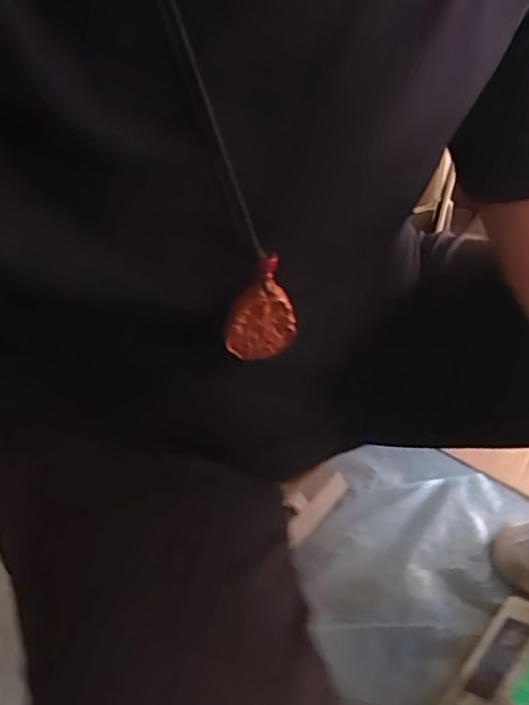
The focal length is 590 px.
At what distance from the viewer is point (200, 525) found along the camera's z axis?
1.115 feet

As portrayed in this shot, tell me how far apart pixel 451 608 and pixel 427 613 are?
0.116 ft

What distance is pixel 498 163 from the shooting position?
31.6 cm

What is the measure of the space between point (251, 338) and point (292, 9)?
0.465ft

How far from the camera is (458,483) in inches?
29.07

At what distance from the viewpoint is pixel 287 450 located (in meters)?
0.38

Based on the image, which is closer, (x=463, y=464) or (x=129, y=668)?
(x=129, y=668)

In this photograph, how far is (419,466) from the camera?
751 millimetres

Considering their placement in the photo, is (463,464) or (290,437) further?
(463,464)

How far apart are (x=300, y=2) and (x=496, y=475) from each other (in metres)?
0.71

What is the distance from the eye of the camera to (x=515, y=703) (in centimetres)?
53.6

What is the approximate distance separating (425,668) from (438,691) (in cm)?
2.3

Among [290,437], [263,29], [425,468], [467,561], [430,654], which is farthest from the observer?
[425,468]

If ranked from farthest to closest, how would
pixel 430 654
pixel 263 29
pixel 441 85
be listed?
pixel 430 654 → pixel 441 85 → pixel 263 29

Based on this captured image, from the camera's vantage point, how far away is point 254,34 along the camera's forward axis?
0.631ft

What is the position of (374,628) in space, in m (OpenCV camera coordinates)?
(0.114, 0.287, 0.611)

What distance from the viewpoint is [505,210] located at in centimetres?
39.0

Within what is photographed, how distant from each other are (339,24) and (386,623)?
585mm

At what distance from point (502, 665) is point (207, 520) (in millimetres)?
406

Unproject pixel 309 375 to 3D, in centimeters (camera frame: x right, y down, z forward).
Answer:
(2.8, 1.5, 37.1)

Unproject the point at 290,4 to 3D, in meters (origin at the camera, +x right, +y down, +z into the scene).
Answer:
(0.008, -0.113, 0.189)

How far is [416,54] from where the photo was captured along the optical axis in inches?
8.59

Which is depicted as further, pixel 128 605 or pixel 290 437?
pixel 290 437
